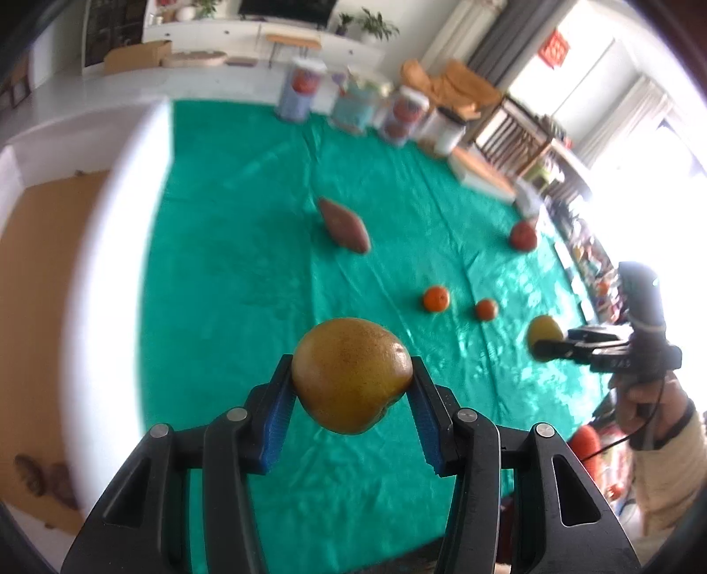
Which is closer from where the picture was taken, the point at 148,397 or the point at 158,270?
the point at 148,397

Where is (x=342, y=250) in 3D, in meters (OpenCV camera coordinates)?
(-0.009, -0.049, 0.318)

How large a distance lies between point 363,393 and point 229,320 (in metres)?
0.184

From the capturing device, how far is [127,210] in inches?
6.65

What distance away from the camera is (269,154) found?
1.160 feet

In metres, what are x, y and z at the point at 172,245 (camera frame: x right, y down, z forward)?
(-0.186, -0.049, 0.238)

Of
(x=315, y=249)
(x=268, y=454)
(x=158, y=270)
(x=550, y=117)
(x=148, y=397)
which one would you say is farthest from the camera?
(x=550, y=117)

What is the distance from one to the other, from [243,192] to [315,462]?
307 mm

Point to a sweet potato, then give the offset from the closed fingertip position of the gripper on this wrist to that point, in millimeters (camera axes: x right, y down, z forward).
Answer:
(343, 225), offset (-7, -108, 165)

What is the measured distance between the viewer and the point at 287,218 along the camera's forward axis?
1.015 ft

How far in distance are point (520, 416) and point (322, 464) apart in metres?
0.287

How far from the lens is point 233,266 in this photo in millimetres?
257

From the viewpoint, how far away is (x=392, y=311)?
0.304m

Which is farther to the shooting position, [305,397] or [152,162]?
[152,162]

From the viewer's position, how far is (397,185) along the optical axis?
1.405 ft

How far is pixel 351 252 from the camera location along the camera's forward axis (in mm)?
321

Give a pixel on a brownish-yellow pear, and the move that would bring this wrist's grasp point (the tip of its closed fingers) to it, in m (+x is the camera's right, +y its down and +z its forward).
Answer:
(351,375), offset (0.001, -0.007, -0.043)

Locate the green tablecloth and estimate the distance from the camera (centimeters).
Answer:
[248,265], 26.3 centimeters

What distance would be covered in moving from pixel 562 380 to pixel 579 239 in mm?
849

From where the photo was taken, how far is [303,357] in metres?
0.095

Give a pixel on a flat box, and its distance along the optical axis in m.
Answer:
(482, 177), 0.550 m
